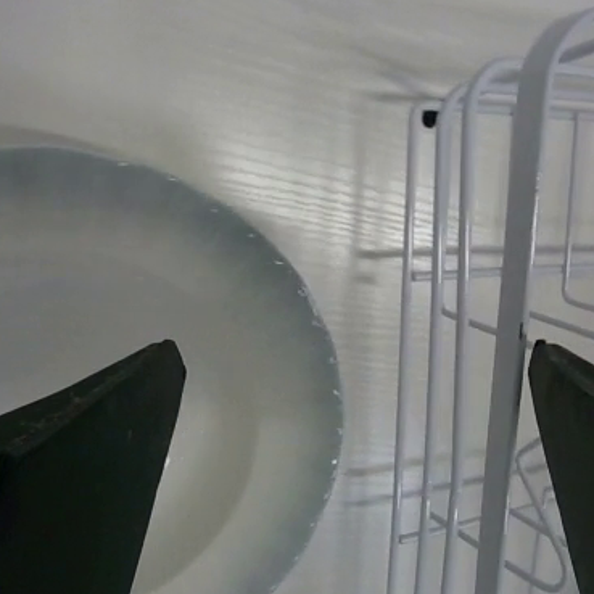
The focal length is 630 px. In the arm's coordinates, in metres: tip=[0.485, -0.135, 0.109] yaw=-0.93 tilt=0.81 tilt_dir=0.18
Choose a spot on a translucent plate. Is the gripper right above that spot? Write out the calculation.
Translucent plate: at (55, 279)
Spot straight below the gripper: (263, 297)
Error right in the picture ≈ -0.065 m
Error up in the picture ≈ 0.010 m
Picture right, in the arm's axes = (cos(yaw), sin(yaw)) = (cos(-0.93), sin(-0.93)) = (0.598, -0.802)
Picture up, in the arm's axes = (-sin(yaw), cos(yaw)) = (0.802, 0.598)
Move = error right * picture right + error up * picture up = -0.065 * (0.598, -0.802) + 0.010 * (0.802, 0.598) = (-0.031, 0.058) m
Target = tip + move = (0.485, -0.135) + (-0.031, 0.058) = (0.454, -0.077) m
Length of the move = sqrt((-0.031)^2 + 0.058^2) = 0.066 m
Lined up (within 0.02 m)? 0.066 >= 0.02, so no
